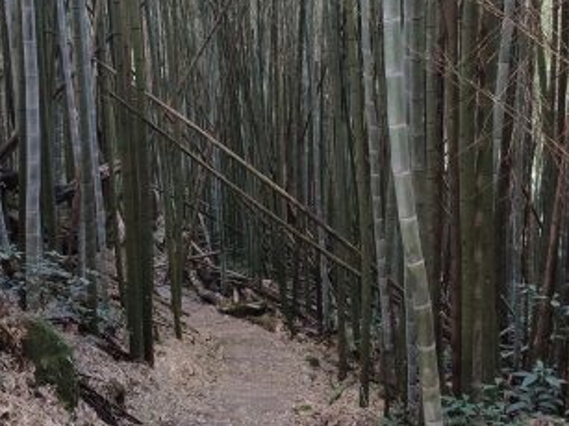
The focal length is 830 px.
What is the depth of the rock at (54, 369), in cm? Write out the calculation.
Edges: (33, 317), (71, 410)
Actual span ≈ 43.2 cm
Span in pixels = √((71 - 33)² + (410 - 317)²) = 100 px
Depth = focal length × actual span / span in pixels = 830 × 43.2 / 100 = 358.6 cm
